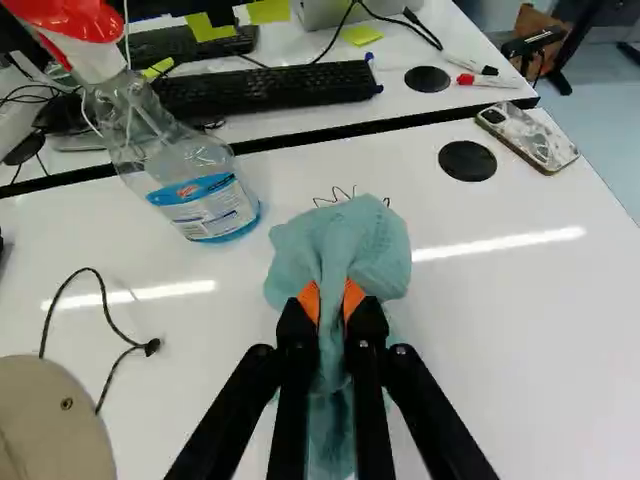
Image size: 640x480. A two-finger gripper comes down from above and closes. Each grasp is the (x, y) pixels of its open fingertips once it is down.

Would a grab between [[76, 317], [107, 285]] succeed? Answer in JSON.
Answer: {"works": false, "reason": "finger_hits_object"}

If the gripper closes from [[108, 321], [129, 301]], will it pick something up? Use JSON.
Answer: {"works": true}

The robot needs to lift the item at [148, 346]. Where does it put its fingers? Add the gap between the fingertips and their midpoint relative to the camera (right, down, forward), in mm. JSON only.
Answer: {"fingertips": [[105, 333], [136, 297]], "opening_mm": 51, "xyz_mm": [-262, 83, 299]}

